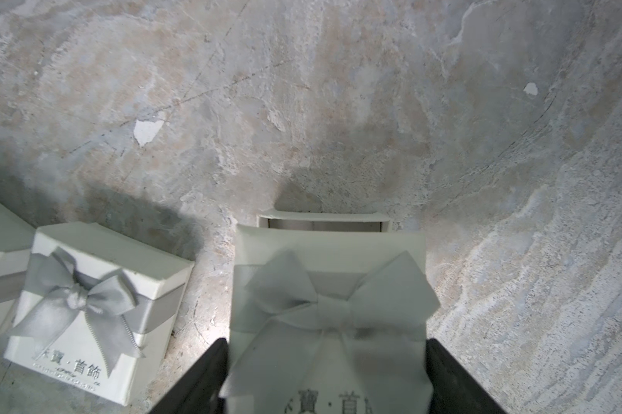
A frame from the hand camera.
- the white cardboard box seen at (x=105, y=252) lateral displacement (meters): 0.121 left
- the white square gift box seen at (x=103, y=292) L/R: left
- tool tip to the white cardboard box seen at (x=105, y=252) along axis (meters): 0.054
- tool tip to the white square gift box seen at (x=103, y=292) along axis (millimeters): 41
